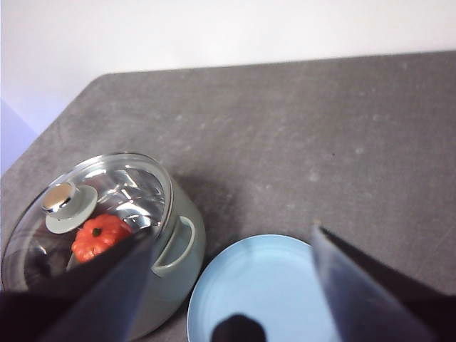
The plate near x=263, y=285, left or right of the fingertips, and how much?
right: 4.1 centimeters
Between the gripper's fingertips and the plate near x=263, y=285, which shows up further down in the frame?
the plate near x=263, y=285
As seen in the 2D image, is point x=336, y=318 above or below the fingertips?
below
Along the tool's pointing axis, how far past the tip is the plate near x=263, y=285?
approximately 23.1 centimeters
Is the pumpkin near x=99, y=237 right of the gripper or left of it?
left
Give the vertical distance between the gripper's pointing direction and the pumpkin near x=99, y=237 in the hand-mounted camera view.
down: 16.9 centimeters
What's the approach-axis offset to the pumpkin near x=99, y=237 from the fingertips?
approximately 25.6 centimeters
